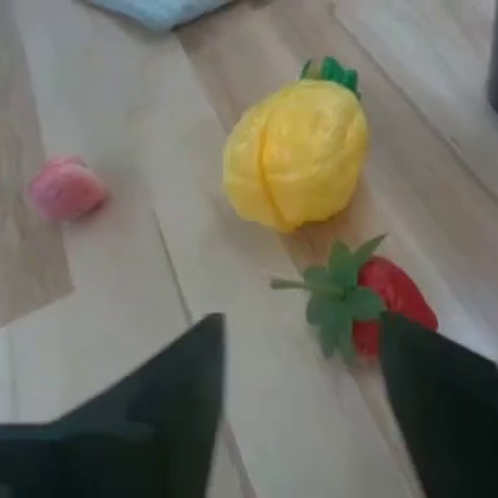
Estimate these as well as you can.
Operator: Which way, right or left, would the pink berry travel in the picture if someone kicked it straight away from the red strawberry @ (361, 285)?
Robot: Left
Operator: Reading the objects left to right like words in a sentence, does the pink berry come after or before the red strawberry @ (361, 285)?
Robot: Before
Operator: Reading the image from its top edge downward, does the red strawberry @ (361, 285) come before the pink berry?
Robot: No
